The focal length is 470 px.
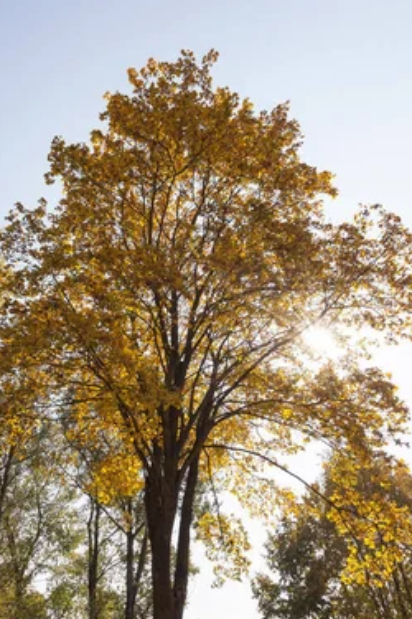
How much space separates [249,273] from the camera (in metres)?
7.96

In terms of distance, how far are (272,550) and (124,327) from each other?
20.4 meters

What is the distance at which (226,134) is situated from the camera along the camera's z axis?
803 cm

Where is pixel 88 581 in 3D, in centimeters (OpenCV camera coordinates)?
(-458, 1025, 1914)

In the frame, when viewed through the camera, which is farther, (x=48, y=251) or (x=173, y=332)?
(x=173, y=332)

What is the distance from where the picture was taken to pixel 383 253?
27.3 feet

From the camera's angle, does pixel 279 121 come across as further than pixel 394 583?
No

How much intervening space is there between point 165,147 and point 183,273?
234 cm

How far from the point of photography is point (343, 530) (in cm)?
903

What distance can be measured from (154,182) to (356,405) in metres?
5.31

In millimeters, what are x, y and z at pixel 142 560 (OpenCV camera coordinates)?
(-2363, 8918, 18152)

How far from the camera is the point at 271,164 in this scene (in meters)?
8.29

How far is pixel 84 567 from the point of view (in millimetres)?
19825

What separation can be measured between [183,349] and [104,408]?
1.84 m

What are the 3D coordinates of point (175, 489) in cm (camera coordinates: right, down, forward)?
(-53, 293, 823)

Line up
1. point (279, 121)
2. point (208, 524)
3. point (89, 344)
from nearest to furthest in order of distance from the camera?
point (89, 344) → point (279, 121) → point (208, 524)

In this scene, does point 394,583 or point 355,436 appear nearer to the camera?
point 355,436

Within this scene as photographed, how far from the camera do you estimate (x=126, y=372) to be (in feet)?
25.4

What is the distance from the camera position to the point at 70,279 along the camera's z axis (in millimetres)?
7560

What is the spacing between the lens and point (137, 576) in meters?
17.9

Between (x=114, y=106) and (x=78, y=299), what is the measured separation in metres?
3.63

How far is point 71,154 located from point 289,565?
2214 centimetres

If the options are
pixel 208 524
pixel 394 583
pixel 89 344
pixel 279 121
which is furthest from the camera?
pixel 394 583
